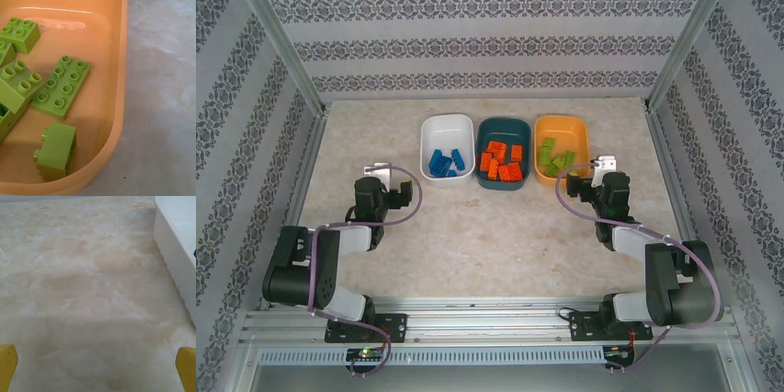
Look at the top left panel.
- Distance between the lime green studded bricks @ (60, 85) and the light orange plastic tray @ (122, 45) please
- About 0.08 m.
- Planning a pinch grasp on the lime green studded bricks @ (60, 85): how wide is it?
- About 0.03 m.
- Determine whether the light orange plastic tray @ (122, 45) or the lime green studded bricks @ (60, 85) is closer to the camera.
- The light orange plastic tray.
